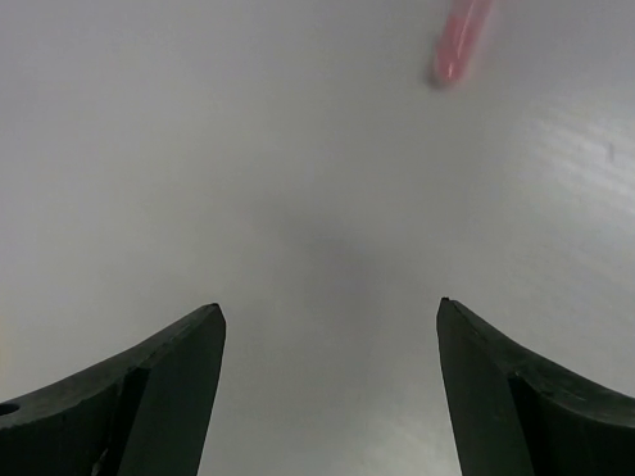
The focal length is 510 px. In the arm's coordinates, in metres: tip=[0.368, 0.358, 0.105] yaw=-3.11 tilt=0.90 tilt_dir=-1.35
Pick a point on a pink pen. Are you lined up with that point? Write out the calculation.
Pink pen: at (468, 13)
Spot straight below the gripper: (374, 292)
Gap right in the picture ~ 0.041 m
Gap up in the picture ~ 0.113 m
Picture right, in the arm's axes = (cos(yaw), sin(yaw)) = (cos(-3.11), sin(-3.11)) = (-1.000, -0.032)
Picture up, in the arm's axes = (-sin(yaw), cos(yaw)) = (0.032, -1.000)
Move = gap right * picture right + gap up * picture up = 0.041 * (-1.000, -0.032) + 0.113 * (0.032, -1.000) = (-0.037, -0.114) m
New position = tip + move = (0.368, 0.358) + (-0.037, -0.114) = (0.331, 0.244) m
Distance to move = sqrt((-0.037)**2 + (-0.114)**2) = 0.120 m
Lined up (within 0.02 m)? 0.120 >= 0.02, so no
